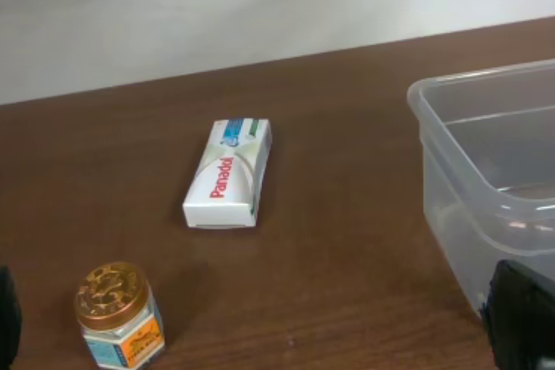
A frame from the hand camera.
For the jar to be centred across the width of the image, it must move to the right.
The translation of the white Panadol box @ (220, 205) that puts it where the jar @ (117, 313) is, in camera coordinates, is 1.8 in to the left, 1.4 in down and 4.1 in back.
